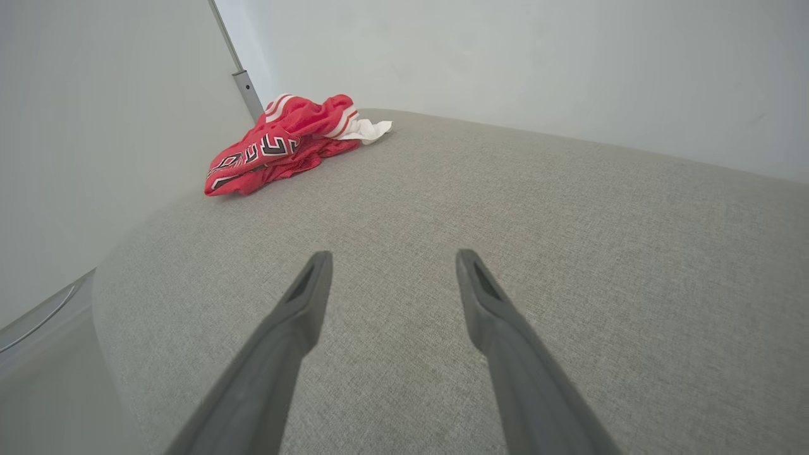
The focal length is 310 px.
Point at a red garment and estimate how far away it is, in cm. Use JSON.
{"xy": [287, 143], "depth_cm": 34.8}
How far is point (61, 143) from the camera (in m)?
0.696
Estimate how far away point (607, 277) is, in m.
0.191
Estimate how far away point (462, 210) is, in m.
0.264
